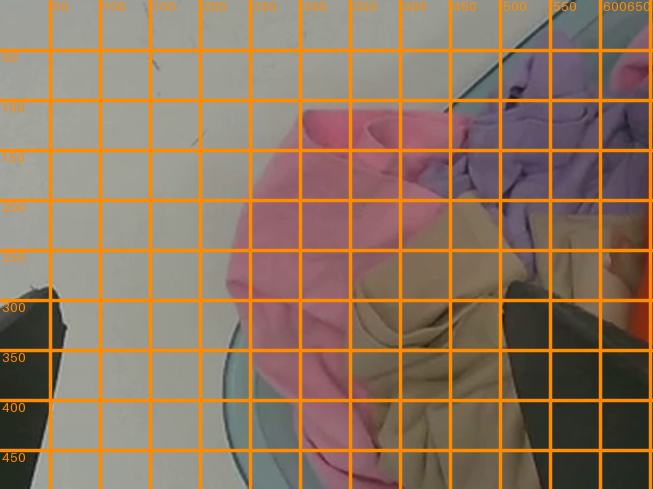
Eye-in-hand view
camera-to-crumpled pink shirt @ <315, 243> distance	34.1 cm
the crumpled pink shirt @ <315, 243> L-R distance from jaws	right by 1.4 cm
